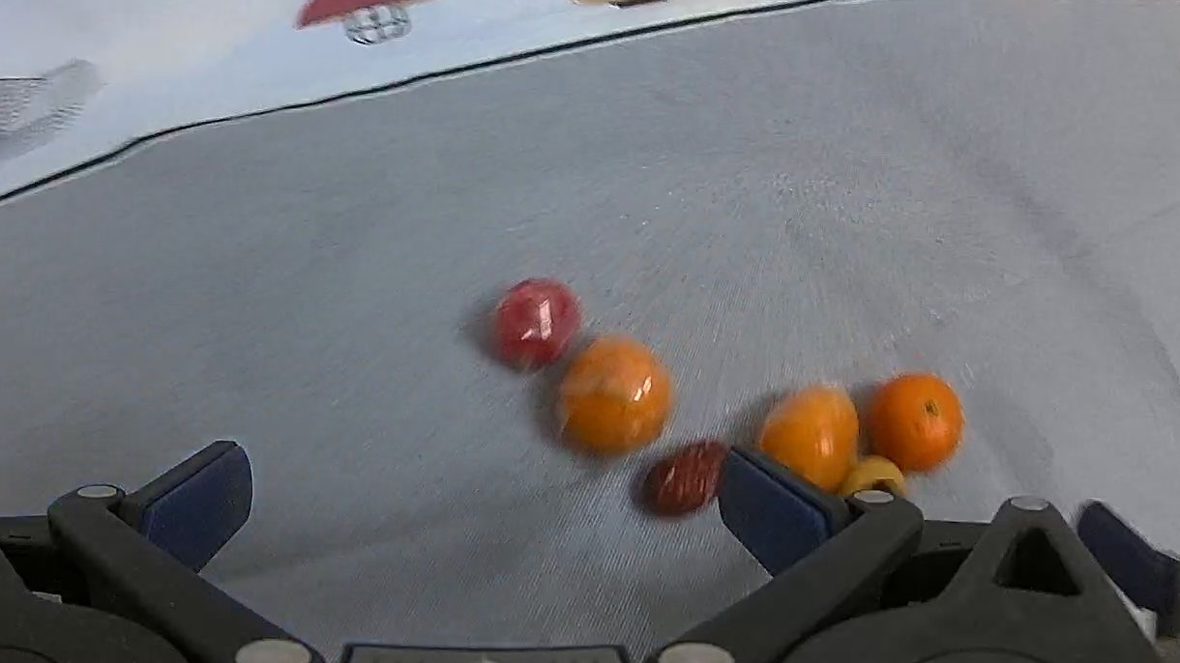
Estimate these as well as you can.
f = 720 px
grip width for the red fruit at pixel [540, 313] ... 1 inch
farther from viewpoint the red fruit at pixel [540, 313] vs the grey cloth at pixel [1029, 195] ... The grey cloth
